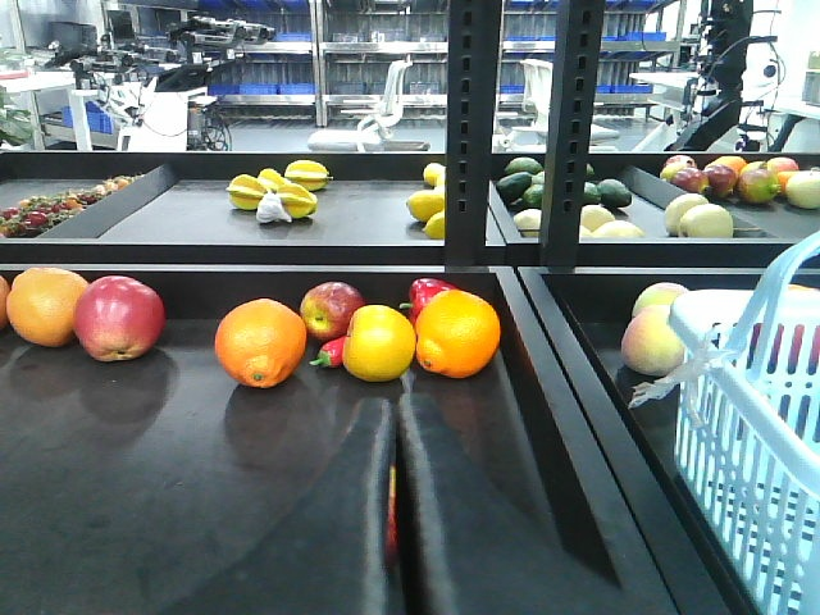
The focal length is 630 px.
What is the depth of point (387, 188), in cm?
154.8
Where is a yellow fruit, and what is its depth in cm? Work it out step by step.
Pixel: (378, 342)
Opposite edges: (372, 381), (387, 307)
Span in the image = √((387 − 372)² + (381 − 307)²) = 76 px
Physical span ≈ 8.1 cm
Depth = focal length × physical span ÷ span in the image = 630 × 8.1 ÷ 76 = 67.1 cm
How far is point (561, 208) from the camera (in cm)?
81.7
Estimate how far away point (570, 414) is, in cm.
51.6
